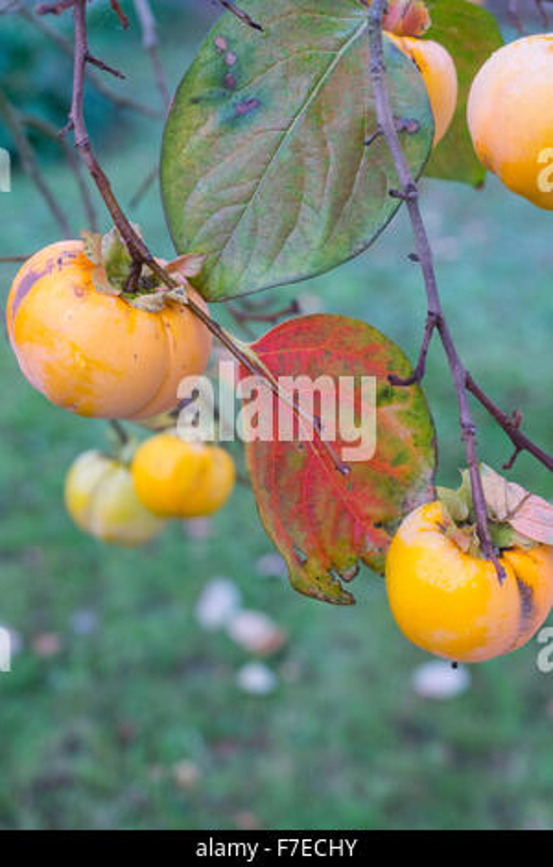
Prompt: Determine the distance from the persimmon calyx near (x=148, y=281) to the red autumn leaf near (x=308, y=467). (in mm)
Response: about 93 millimetres

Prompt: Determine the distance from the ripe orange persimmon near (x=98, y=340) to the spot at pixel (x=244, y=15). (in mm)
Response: about 120 millimetres

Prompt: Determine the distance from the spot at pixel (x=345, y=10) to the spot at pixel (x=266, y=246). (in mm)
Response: about 93 millimetres

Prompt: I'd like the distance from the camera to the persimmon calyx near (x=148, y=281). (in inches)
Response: about 20.0 inches

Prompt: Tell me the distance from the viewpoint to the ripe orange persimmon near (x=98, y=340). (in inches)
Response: about 19.2 inches

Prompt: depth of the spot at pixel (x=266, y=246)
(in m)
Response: about 0.511 metres

